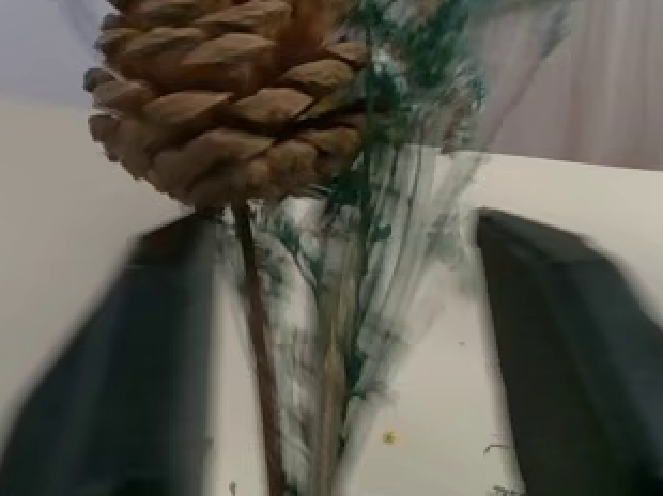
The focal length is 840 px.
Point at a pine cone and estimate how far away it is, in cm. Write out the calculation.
Location: (223, 86)
Opposite edges: (103, 56), (364, 56)
Span in the image = 364 - 103 = 261 px
True span ≈ 3.5 cm
Distance from the camera = focal length · true span / span in the image = 840 · 3.5 / 261 = 11.3 cm
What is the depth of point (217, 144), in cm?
10.6
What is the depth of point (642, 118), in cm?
106.1
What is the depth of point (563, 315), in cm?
7.7
